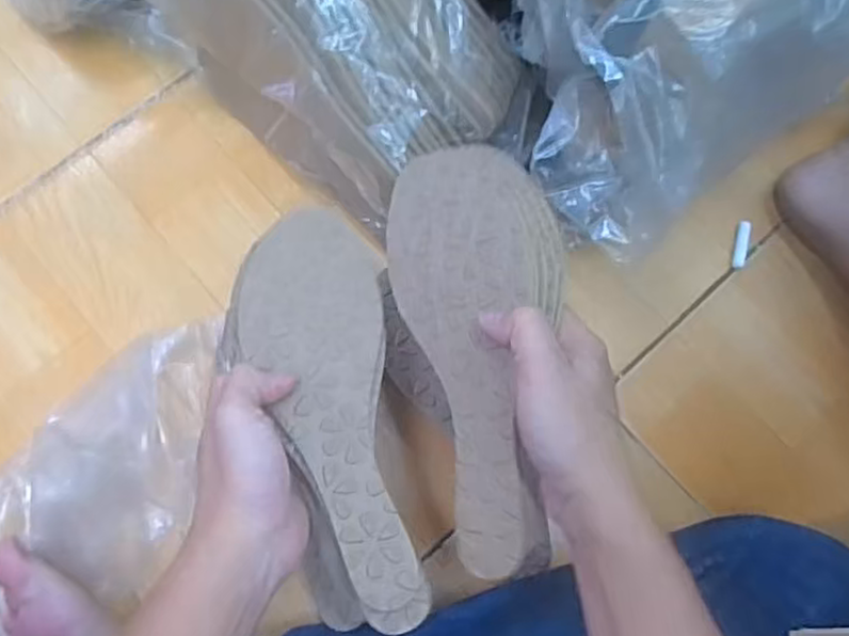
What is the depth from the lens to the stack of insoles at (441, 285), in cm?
41.0
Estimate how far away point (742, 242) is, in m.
0.578
